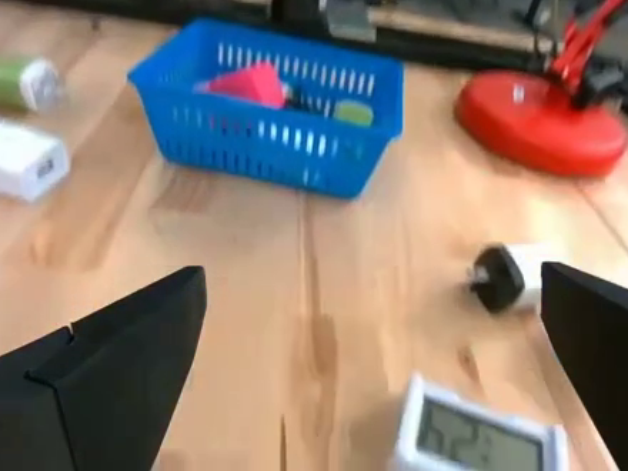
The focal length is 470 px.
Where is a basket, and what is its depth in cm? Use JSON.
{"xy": [271, 136], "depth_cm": 26.4}
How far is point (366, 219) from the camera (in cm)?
28.2
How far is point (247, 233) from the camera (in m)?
0.254
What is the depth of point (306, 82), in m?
0.344
